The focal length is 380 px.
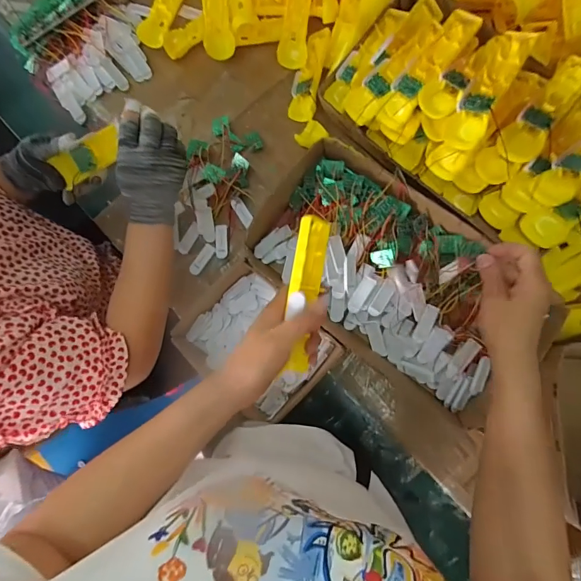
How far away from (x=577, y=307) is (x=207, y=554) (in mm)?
601

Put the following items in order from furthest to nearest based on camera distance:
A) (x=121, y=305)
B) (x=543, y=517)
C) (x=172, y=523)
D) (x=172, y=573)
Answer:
(x=121, y=305)
(x=543, y=517)
(x=172, y=523)
(x=172, y=573)

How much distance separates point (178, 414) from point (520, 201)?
0.491 metres

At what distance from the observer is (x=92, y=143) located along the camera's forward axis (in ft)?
1.681

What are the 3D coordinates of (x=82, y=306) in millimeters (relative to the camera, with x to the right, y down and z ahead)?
(-293, 23, 531)

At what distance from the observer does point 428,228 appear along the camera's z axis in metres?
0.557

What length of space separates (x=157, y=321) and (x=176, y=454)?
0.236 meters

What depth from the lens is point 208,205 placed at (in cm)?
62.4

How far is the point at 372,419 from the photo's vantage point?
59.8cm

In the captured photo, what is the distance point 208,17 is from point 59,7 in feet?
0.874

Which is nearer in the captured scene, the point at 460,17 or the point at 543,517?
the point at 543,517

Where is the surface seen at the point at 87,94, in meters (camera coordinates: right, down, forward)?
(-0.359, -0.346, 0.665)

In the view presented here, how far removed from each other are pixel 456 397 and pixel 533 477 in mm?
205

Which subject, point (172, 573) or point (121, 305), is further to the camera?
point (121, 305)

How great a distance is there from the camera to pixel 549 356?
19.29 inches

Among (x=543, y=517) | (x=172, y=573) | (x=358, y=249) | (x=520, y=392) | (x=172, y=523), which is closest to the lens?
(x=172, y=573)

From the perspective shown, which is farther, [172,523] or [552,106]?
[552,106]

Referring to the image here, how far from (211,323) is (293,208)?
228 millimetres

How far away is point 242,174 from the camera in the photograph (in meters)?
0.622

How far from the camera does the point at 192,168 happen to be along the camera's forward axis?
624 millimetres

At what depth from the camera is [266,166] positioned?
2.117 feet

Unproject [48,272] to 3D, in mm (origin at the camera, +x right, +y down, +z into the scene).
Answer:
(-325, -24, 505)

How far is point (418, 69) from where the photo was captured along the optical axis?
0.499 metres
